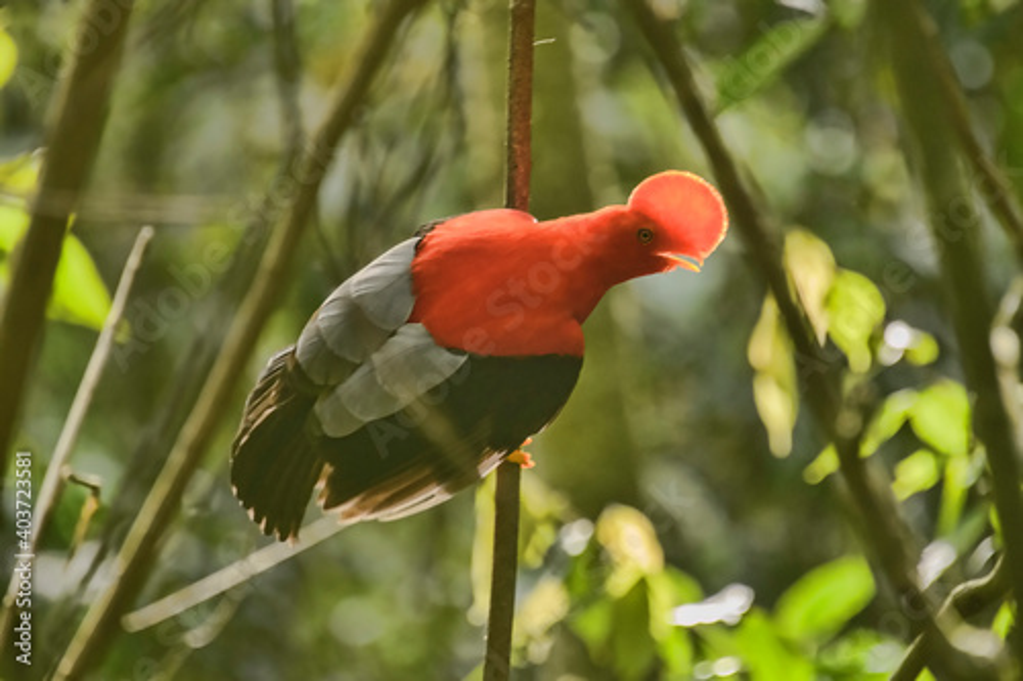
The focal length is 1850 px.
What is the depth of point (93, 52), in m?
0.967
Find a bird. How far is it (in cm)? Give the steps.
Location: (449, 354)
Endpoints: (240, 497), (706, 183)
Size in the image = sqrt((706 - 240)**2 + (497 - 183)**2) = 562 px
Physical size ~ 30.0 cm
Distance from the camera = focal length * physical size / size in the image = 1850 * 30.0 / 562 = 98.8 cm
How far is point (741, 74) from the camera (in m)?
1.069
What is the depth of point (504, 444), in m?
0.998
